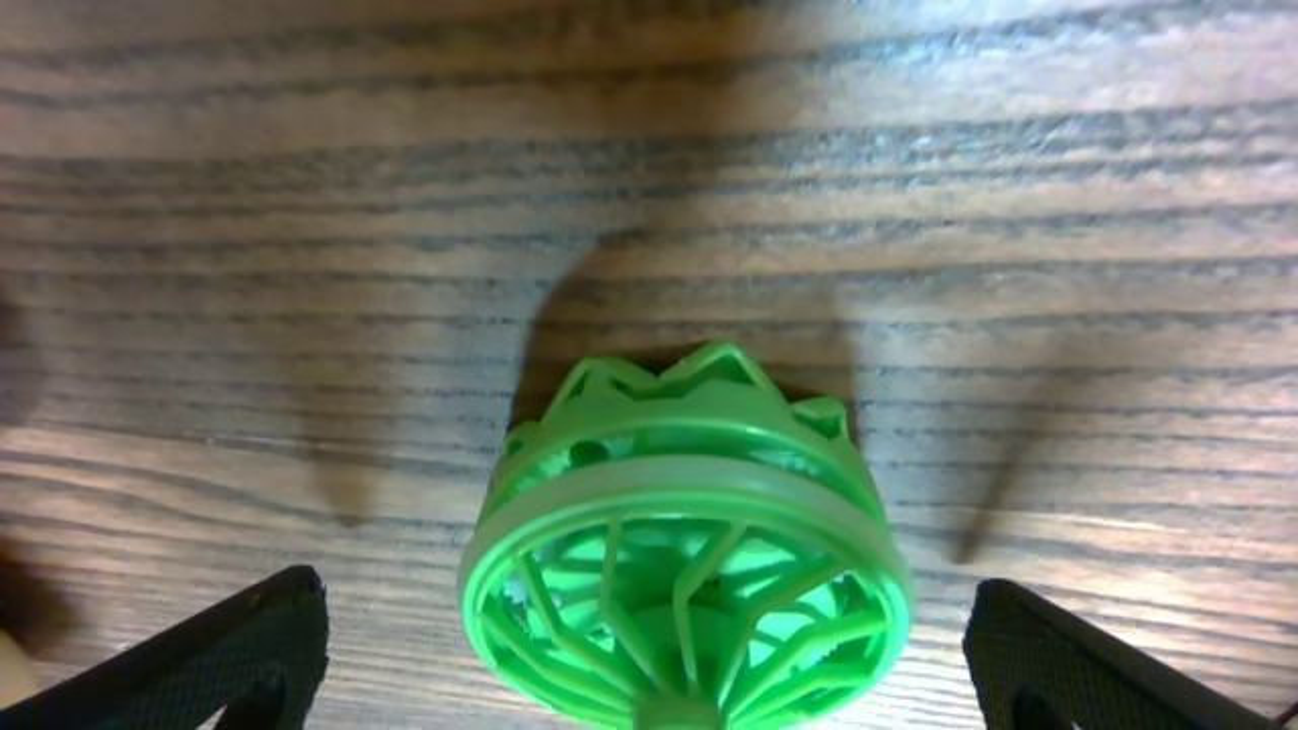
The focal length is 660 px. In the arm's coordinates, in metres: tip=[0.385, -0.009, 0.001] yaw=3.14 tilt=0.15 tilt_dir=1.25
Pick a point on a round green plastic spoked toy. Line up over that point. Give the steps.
Round green plastic spoked toy: pixel (680, 538)
Going straight down, the gripper lands at: (647, 549)
Error right in the picture ~ 0.004 m
Error up in the picture ~ 0.030 m
Picture right, in the arm's axes = (cos(yaw), sin(yaw)) = (cos(3.14), sin(3.14)) = (-1.000, 0.002)
Picture up, in the arm's axes = (-sin(yaw), cos(yaw)) = (-0.002, -1.000)
Move = error right * picture right + error up * picture up = 0.004 * (-1.000, 0.002) + 0.030 * (-0.002, -1.000) = (-0.004, -0.030) m
New position = tip + move = (0.385, -0.009) + (-0.004, -0.030) = (0.381, -0.039) m
Length of the move = sqrt((-0.004)**2 + (-0.030)**2) = 0.030 m
Lined up before the move (within 0.02 m)? 0.030 >= 0.02, so no
